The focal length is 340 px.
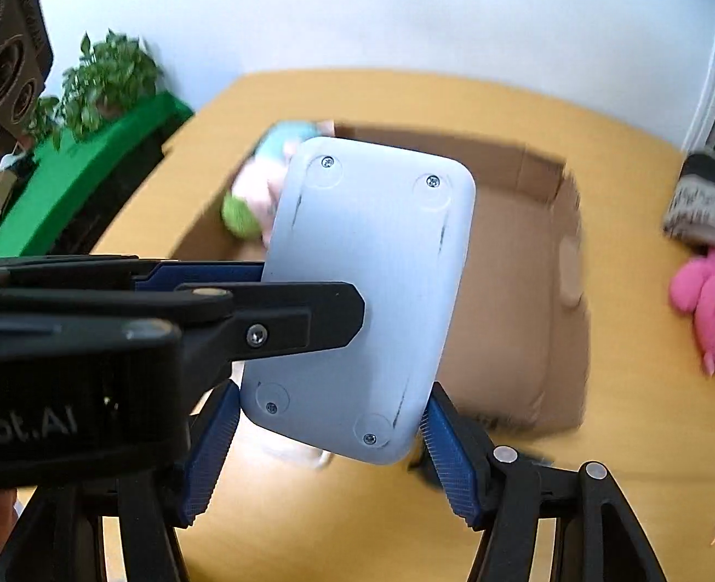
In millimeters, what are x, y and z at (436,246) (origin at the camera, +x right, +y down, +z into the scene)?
(26, -14, 106)

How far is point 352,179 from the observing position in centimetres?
10.9

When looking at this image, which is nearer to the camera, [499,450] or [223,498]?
[499,450]

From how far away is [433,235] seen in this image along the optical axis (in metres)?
0.106

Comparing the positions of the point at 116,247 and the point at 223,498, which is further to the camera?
the point at 116,247

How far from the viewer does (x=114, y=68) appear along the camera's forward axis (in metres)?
0.693

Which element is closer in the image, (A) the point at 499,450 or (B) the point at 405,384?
(A) the point at 499,450

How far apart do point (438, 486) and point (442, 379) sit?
0.364 feet

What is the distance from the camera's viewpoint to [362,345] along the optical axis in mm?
111

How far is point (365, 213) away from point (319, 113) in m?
0.632

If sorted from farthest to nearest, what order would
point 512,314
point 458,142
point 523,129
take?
point 523,129 > point 458,142 > point 512,314

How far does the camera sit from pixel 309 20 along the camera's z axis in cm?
64.7

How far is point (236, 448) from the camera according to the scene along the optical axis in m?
0.316

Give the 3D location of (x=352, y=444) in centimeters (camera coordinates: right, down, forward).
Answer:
(-0.1, 5.5, 11.3)

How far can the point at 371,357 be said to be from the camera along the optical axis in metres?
0.111

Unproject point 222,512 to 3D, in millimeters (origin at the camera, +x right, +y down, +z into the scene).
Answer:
(-137, 234, 280)

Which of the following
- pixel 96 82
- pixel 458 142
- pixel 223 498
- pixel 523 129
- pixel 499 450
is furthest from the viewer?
pixel 96 82

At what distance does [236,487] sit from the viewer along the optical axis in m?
0.294

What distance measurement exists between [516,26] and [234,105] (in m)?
0.710

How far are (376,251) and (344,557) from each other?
304 mm

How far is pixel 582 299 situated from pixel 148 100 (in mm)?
1312

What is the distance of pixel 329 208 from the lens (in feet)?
0.362

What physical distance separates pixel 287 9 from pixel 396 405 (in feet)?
3.057
